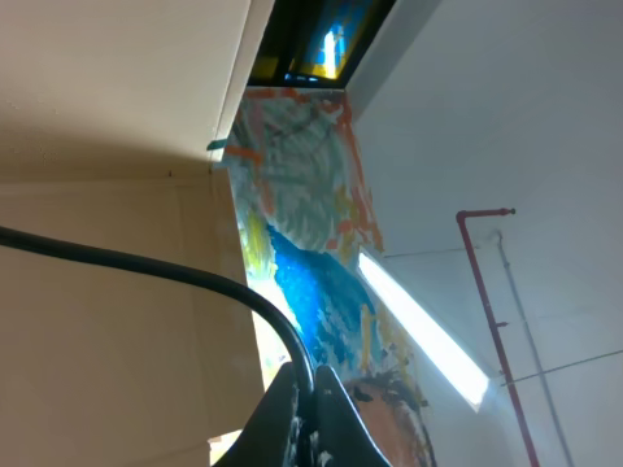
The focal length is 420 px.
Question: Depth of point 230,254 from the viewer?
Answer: About 3.4 ft.

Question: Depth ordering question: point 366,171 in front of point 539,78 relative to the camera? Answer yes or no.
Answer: No.

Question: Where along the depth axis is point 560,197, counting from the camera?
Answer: About 6.4 ft.

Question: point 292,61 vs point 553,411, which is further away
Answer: Point 292,61.

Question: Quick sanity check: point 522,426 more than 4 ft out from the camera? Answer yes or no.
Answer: Yes.

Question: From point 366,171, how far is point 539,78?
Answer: About 4.4 ft.

